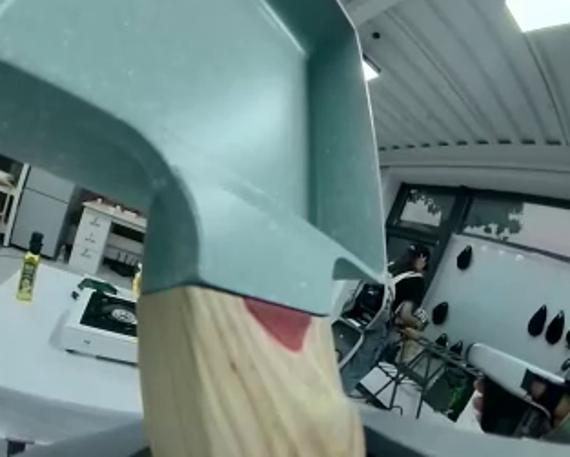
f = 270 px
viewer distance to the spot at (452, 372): 2.1 m
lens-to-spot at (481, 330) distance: 2.3 m
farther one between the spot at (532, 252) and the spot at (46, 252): the spot at (46, 252)
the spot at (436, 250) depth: 3.0 m
